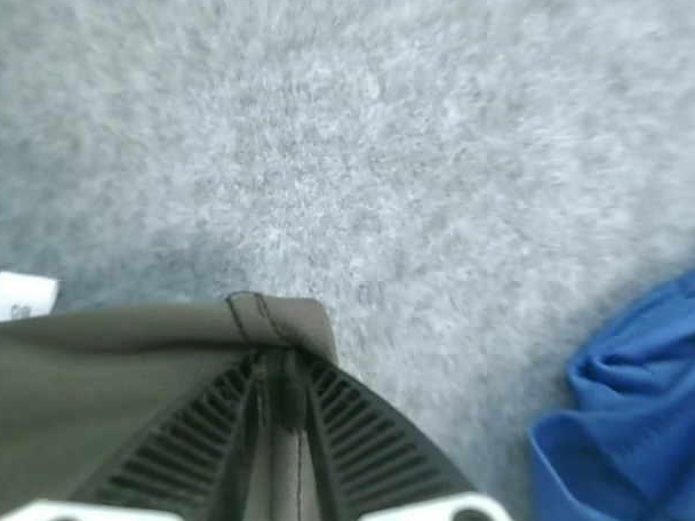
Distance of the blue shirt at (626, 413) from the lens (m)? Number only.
0.140
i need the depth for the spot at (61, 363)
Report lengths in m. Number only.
0.134
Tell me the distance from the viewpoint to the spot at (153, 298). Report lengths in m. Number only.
0.148
